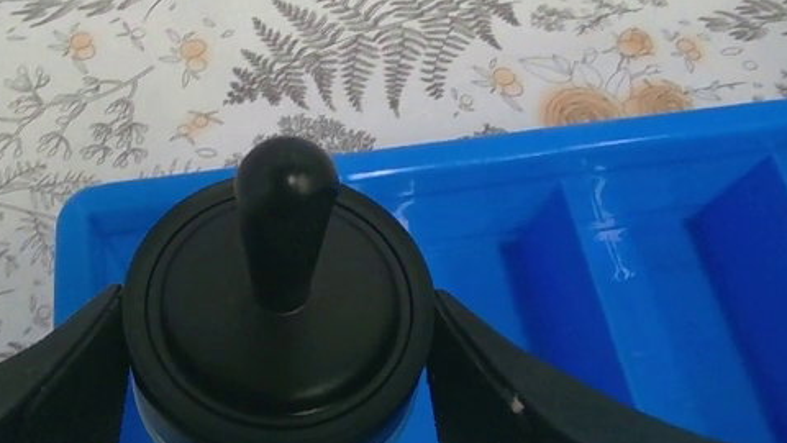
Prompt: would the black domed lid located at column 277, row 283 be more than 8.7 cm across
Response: no

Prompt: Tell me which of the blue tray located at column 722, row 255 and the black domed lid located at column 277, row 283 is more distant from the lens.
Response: the blue tray

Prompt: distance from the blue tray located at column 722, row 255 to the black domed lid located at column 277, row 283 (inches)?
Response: 9.4 in

